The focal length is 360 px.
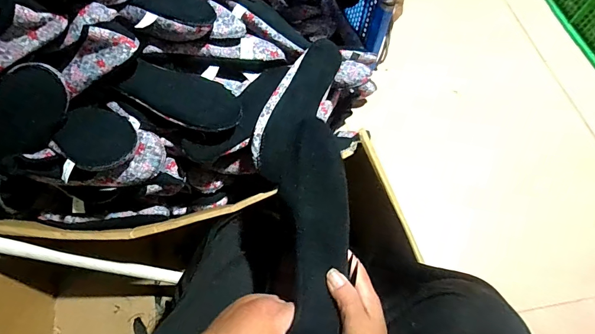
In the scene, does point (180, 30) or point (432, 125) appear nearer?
point (180, 30)

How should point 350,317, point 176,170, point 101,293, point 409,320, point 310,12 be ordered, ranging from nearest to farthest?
point 350,317 → point 409,320 → point 176,170 → point 101,293 → point 310,12

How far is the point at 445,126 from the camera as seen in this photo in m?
1.306

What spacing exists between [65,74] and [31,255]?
31.9 centimetres

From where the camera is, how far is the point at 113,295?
0.785 m

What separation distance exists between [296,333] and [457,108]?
1.116m

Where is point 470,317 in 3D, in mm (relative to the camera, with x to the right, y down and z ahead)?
(183, 162, 417)

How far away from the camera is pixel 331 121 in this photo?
0.908 metres

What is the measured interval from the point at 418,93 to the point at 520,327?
1.015 metres

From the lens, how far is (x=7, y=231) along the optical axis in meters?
0.573

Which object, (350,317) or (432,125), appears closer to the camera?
(350,317)

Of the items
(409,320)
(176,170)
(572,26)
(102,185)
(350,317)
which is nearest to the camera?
(350,317)

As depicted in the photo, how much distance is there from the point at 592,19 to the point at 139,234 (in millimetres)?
1379

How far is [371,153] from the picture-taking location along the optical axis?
638mm

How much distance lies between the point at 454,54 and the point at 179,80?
110.6 centimetres

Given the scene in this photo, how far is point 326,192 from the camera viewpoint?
36.7 centimetres

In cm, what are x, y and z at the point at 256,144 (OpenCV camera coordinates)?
(-6.8, -3.7, 57.3)

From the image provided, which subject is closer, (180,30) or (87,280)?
(180,30)

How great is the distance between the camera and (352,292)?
0.365 metres

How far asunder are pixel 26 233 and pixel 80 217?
8.9cm

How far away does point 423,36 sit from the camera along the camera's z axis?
4.633ft

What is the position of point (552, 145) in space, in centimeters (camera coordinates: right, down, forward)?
(73.2, -6.5, 112.8)

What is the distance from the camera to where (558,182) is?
3.606 feet
